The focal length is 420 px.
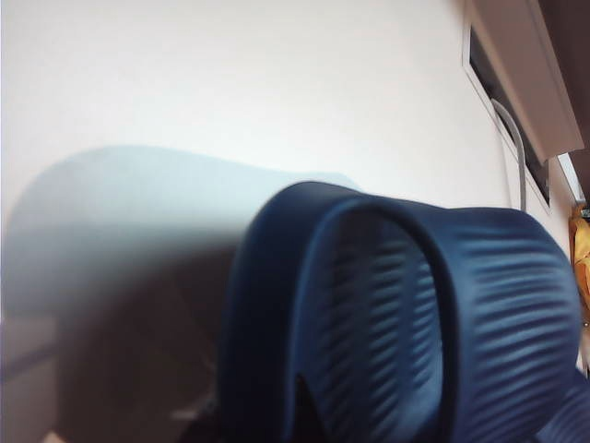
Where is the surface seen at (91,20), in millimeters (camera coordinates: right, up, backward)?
(-65, 62, -128)

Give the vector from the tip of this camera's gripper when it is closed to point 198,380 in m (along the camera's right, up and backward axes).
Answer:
(-0.027, -0.017, -0.052)

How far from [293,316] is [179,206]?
78mm

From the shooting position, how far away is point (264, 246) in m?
0.092

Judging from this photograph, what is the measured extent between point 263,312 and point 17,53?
0.318ft

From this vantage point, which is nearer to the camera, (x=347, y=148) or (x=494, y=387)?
(x=494, y=387)

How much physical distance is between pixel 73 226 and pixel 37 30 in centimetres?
5.5

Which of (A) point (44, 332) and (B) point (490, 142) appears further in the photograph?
(B) point (490, 142)

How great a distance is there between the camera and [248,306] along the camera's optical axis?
8.8 cm

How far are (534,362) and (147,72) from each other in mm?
144

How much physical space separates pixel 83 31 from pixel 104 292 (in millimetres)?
78

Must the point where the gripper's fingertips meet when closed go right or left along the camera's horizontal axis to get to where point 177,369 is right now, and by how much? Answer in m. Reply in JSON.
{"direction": "left", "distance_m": 0.033}

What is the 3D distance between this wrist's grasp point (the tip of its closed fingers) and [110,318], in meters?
0.058

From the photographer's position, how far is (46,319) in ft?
0.369

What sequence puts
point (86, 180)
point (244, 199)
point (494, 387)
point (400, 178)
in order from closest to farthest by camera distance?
point (494, 387) < point (86, 180) < point (244, 199) < point (400, 178)

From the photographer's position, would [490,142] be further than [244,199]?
Yes

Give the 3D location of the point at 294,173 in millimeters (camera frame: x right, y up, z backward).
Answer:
(-4, 23, -197)

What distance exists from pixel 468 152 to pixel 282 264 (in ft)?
1.160

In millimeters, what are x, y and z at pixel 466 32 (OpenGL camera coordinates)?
(165, 190, -422)

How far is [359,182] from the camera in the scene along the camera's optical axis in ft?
0.792

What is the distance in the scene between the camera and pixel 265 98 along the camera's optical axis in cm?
18.5

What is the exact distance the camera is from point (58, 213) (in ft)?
0.384

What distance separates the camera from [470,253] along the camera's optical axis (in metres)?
0.101

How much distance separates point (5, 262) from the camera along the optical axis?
10.6 cm

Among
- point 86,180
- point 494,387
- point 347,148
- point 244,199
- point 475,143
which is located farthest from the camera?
point 475,143

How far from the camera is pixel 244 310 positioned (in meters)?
0.088

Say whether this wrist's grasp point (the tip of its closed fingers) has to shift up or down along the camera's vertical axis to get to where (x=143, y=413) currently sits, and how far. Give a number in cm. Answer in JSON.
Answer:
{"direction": "down", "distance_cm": 2.1}
